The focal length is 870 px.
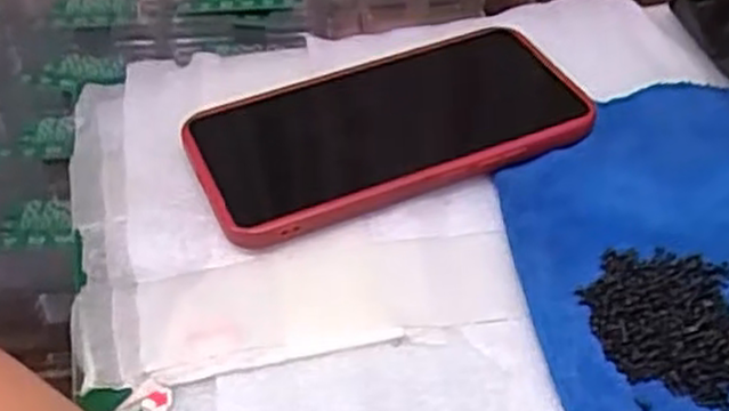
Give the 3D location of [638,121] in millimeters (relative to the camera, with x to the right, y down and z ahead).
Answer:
(117, -36, 373)

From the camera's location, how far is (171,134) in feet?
1.225

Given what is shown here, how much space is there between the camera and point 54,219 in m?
0.705

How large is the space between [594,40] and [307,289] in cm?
20.7

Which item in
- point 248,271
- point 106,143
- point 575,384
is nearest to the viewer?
point 575,384

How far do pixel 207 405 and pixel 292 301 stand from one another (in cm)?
4.8

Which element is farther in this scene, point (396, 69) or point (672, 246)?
point (396, 69)

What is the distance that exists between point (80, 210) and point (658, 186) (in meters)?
0.237

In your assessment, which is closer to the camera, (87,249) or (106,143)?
(87,249)

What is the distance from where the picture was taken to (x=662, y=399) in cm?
28.8

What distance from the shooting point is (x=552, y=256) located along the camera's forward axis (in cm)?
32.7

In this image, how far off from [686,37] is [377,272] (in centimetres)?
21.8

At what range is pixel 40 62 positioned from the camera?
851 mm

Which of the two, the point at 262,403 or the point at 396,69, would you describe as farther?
the point at 396,69

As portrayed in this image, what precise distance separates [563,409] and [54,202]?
547mm

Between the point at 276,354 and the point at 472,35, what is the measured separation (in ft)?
0.626

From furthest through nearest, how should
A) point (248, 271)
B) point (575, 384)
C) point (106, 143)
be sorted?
1. point (106, 143)
2. point (248, 271)
3. point (575, 384)

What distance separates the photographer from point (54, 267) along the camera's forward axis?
0.672 m

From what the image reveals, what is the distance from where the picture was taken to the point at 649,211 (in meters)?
0.341

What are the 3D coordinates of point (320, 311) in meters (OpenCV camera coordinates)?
(-0.016, 0.038, 0.312)

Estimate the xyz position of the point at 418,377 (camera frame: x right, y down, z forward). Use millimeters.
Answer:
(19, 60, 300)

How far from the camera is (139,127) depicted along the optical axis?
0.379 metres

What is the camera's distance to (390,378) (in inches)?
11.78
